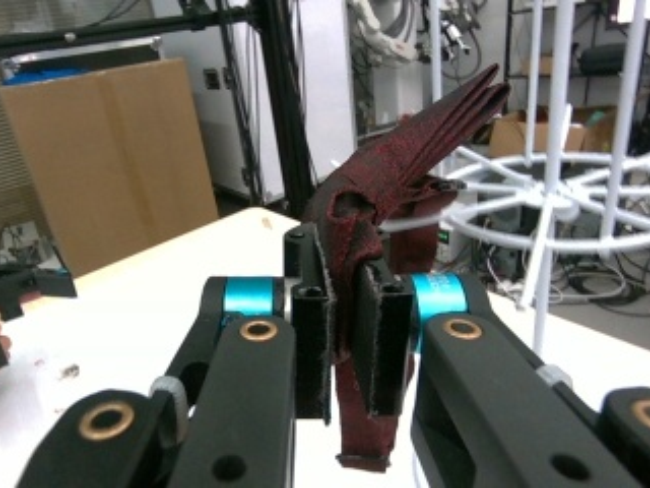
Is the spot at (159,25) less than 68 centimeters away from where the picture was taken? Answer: nope
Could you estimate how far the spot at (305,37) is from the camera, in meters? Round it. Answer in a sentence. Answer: The distance between the lens and the spot at (305,37) is 2.33 meters.
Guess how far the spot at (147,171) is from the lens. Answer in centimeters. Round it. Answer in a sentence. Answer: The spot at (147,171) has a depth from the camera of 198 centimeters.
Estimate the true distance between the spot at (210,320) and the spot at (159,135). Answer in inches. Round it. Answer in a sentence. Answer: The Euclidean distance from the spot at (210,320) to the spot at (159,135) measures 83 inches.
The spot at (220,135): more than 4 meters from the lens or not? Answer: nope
